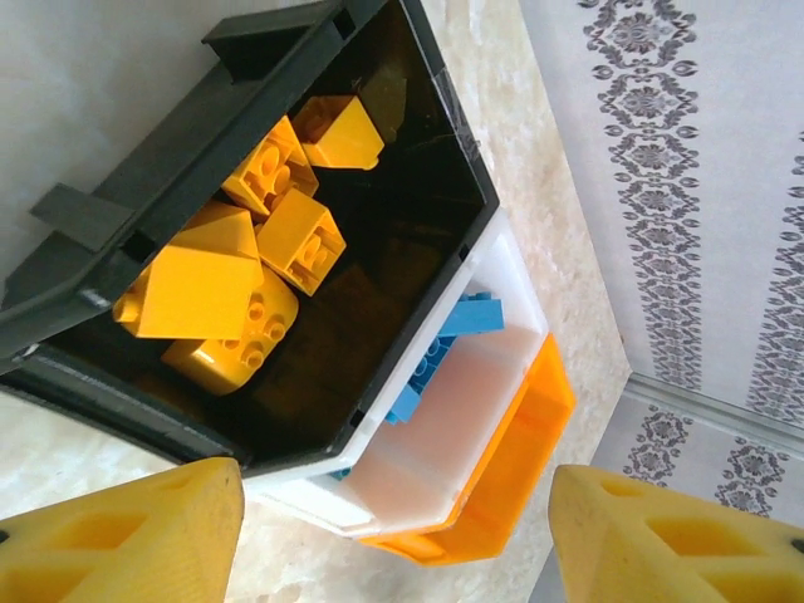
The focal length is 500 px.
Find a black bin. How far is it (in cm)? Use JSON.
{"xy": [411, 216], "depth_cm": 24.9}
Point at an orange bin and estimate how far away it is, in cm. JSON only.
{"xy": [481, 521], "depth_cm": 39.0}
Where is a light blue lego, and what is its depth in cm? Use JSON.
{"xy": [475, 314], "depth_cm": 29.5}
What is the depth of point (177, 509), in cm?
7.0
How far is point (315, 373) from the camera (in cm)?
22.2
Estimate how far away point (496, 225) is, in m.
0.242
